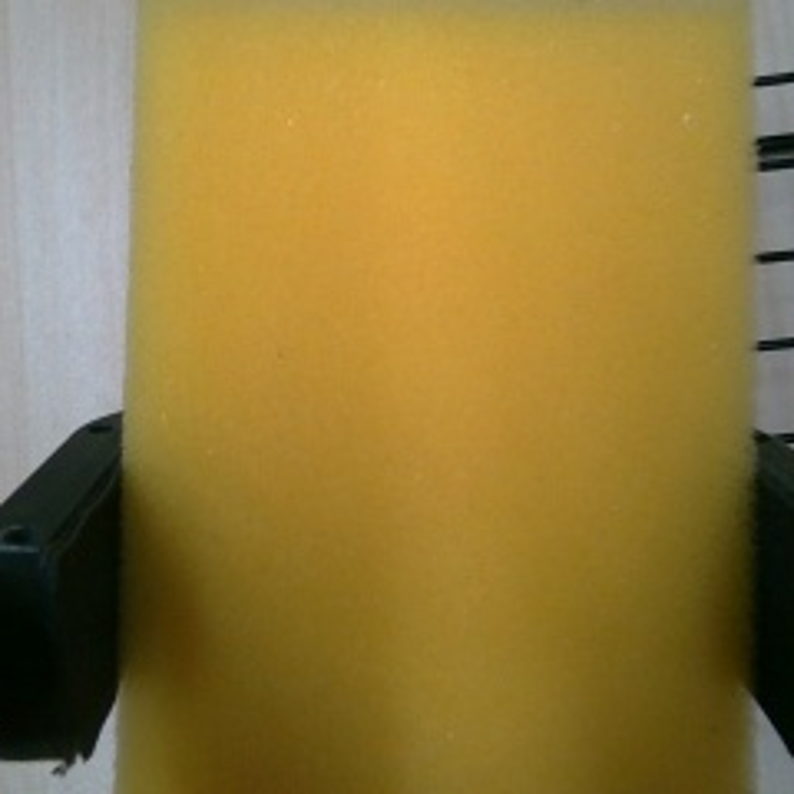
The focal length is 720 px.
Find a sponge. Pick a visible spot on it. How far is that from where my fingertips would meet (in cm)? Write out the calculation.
Where the fingertips would meet: at (399, 452), depth ≈ 11.2 cm
Sponge: at (438, 378), depth ≈ 7.1 cm
Forward = object depth − fingertip depth = 7.1 − 11.2 = -4.1 cm
Right of the fingertips ≈ 0.1 cm
Down from the fingertips ≈ -1.0 cm
Distance = √(forward² + right² + down²) = √((-4.1)² + 0.1² + (-1.0)²) = 4.2 cm
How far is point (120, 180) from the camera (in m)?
0.184
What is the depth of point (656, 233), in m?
0.072
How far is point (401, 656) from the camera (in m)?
0.072
